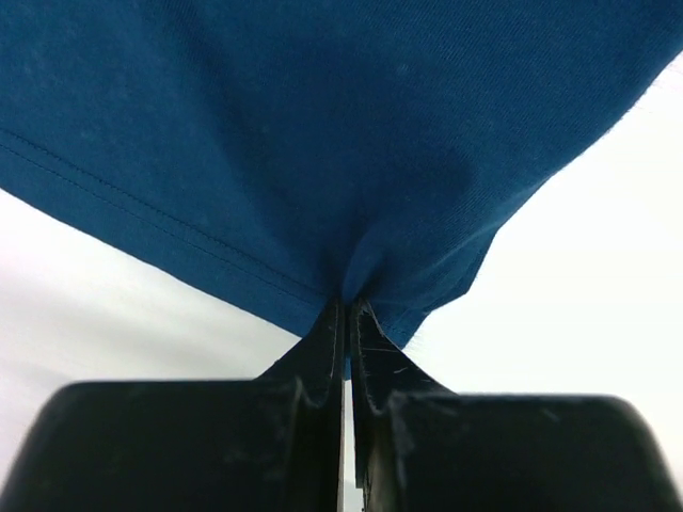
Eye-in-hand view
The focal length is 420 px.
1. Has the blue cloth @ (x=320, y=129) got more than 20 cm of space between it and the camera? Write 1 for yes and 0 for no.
0
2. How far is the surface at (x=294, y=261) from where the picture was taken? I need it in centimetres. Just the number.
14.8
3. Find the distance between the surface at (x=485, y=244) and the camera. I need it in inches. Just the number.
5.2
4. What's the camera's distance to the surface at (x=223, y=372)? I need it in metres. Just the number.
0.189
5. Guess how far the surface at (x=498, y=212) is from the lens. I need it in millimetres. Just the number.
122
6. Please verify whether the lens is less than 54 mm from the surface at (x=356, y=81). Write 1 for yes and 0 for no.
0
